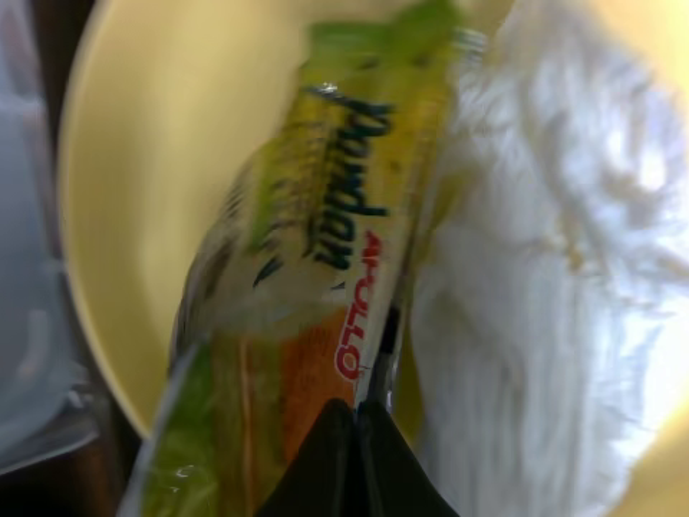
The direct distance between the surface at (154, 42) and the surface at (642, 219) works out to 12.2 cm.
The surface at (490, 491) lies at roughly 9.9 cm from the camera.
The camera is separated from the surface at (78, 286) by 10.2 cm.
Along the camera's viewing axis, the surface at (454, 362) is 10.3 cm out.
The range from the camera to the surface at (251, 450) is 9.3 cm.
